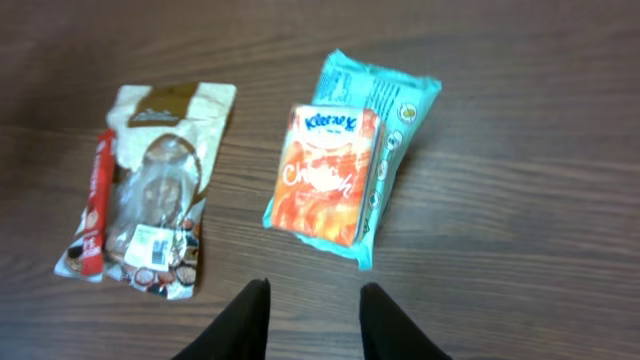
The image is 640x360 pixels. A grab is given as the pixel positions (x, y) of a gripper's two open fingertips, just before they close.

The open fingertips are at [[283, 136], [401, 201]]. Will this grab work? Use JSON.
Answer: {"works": true}

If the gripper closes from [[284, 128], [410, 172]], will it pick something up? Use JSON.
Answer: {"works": true}

